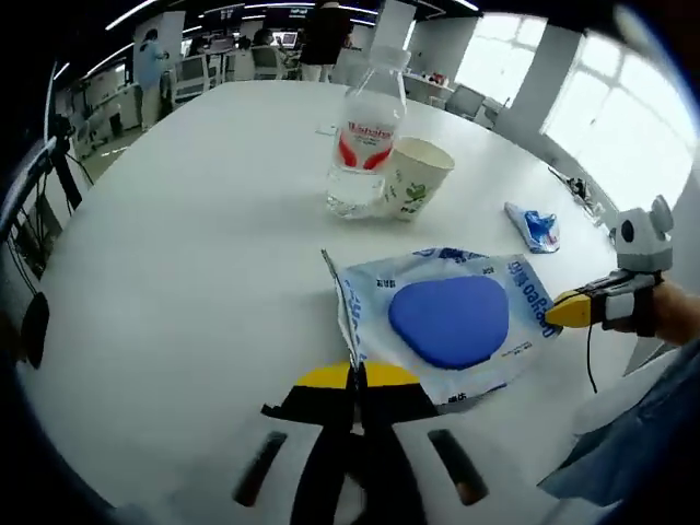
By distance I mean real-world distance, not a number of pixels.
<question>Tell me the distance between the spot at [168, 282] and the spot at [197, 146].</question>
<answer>Approximately 28.0 cm.</answer>
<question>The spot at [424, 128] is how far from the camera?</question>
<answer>Approximately 54.4 cm.</answer>
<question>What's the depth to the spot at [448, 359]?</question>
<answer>Approximately 14.2 cm.</answer>
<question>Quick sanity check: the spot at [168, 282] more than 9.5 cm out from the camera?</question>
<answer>Yes.</answer>
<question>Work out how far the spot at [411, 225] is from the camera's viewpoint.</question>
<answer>Approximately 26.3 cm.</answer>
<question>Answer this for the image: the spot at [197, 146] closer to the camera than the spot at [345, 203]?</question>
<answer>No.</answer>
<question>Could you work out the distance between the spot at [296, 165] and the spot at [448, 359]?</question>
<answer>Approximately 28.9 cm.</answer>
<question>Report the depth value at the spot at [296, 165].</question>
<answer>Approximately 29.2 cm.</answer>
